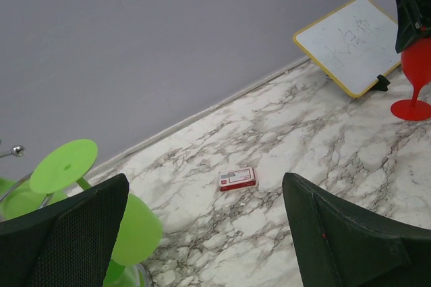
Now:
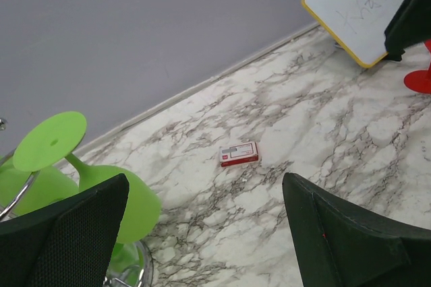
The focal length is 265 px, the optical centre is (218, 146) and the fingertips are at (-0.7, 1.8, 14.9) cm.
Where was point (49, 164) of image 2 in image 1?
[62, 187]
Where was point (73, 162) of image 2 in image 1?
[82, 186]
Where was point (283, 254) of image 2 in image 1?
[281, 276]
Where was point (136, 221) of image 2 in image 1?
[138, 244]
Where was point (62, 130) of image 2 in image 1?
[74, 156]
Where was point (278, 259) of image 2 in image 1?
[275, 281]
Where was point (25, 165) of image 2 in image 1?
[41, 188]
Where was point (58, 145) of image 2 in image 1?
[71, 169]
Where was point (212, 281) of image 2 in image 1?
out of view
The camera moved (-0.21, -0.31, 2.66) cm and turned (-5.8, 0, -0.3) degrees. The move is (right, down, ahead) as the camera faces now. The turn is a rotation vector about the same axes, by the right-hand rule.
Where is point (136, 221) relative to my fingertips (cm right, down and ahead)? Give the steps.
Same point in image 1: (138, 244)
Lens distortion: small
With the camera's turn undone = (138, 244) rotated by (5.8, 0, 0.3) degrees = (140, 214)
Shift in y = 214 - 221 = -7 px, too small to triangulate
Estimated depth: about 32.1 cm
Right of the camera = (x - centre x) * depth / focal length = (136 - 218) * 32.1 / 265 = -9.9 cm
Down from the camera = (y - centre y) * depth / focal length = (221 - 146) * 32.1 / 265 = 9.1 cm
From the fingertips = (right, down, depth) - fingertips = (-9.9, 9.1, 32.1) - (-0.7, 1.8, 14.9) = (-9.2, 7.3, 17.2) cm
If I closed now, would that point be between the fingertips? no
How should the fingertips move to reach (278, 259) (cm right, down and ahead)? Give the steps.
Same point in image 1: (275, 281)
Lens distortion: small
With the camera's turn undone = (275, 281) rotated by (5.8, 0, 0.3) degrees = (272, 249)
Shift in y = 249 - 259 = -10 px
Pixels from centre = 249 - 146 = 103 px
Depth = (focal length * move down - pixels from centre * move ahead) / shift = (265 * (-0.31) - 103 * 2.66) / (-10) = (-82.15 - 273.98) / (-10) = -356.13 / (-10) = 35.6 cm
Right of the camera = (x - centre x) * depth / focal length = (278 - 218) * 35.6 / 265 = 8.1 cm
Down from the camera = (y - centre y) * depth / focal length = (259 - 146) * 35.6 / 265 = 15.2 cm
From the fingertips = (right, down, depth) - fingertips = (8.1, 15.2, 35.6) - (-0.7, 1.8, 14.9) = (8.8, 13.4, 20.7) cm
If I closed now, would that point be between the fingertips? no
